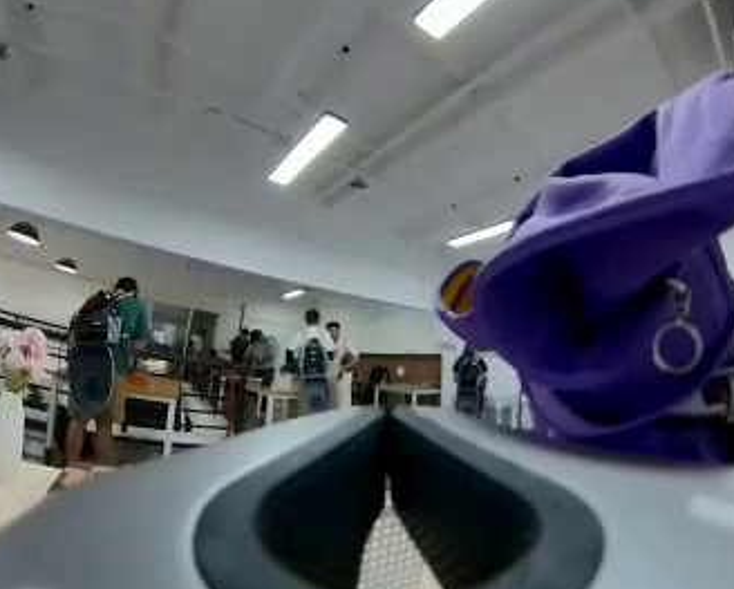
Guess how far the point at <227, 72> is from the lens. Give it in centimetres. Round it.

Approx. 273 cm

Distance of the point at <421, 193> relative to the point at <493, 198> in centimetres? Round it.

Approx. 98 cm

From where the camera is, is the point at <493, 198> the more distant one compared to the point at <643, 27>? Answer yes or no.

Yes

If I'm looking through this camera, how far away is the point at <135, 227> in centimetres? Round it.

Approx. 332 cm

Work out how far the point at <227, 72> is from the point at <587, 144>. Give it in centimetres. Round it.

Approx. 382 cm

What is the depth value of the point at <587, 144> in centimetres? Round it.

Approx. 296 cm

